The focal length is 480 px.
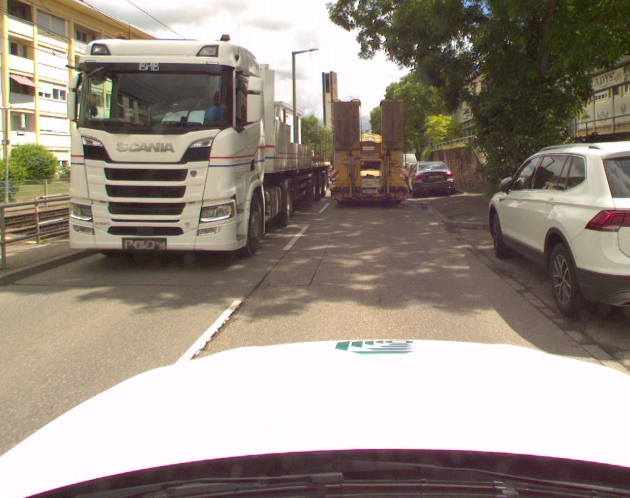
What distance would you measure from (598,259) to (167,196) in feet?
18.5

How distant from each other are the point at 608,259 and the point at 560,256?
32.4 inches

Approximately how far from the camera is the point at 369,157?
2579 centimetres

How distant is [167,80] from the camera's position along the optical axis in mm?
8740

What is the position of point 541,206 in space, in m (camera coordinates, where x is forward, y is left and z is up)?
(4.95, -2.47, 0.44)

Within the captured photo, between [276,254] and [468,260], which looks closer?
[468,260]

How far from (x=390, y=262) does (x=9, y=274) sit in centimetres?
510

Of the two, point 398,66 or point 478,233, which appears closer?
point 478,233

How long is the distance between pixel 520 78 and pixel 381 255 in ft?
25.1

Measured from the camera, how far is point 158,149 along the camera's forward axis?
698 cm

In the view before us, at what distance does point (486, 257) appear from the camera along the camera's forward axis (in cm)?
738

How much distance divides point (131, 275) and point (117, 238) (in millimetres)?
614

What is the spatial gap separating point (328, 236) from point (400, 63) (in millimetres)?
7715

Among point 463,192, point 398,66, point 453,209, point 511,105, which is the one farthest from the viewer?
point 463,192

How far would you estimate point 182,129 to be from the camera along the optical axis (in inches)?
272

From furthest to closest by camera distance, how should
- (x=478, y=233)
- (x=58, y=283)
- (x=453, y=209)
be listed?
(x=453, y=209)
(x=478, y=233)
(x=58, y=283)

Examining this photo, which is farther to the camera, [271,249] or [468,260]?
[271,249]

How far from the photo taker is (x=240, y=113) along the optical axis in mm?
7273

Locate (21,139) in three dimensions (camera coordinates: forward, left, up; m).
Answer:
(35.57, 20.52, 7.76)

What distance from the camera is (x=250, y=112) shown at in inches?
282

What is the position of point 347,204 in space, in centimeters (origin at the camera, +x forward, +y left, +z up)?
(1716, -125, 159)

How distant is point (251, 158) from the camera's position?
786 cm

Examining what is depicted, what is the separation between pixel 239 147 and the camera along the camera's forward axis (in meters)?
7.16
